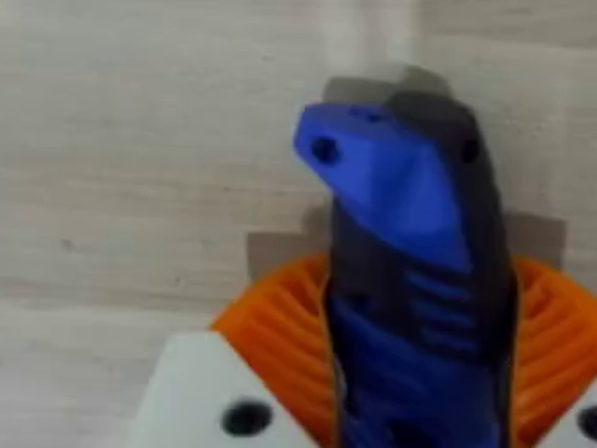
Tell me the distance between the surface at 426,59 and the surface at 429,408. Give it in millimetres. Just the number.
95
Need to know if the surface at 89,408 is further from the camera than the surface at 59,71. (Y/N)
Y
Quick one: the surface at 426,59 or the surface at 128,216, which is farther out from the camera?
surface at 128,216
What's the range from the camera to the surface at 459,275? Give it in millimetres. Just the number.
167
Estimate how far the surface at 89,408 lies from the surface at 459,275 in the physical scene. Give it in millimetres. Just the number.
139
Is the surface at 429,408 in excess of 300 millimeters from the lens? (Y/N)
N
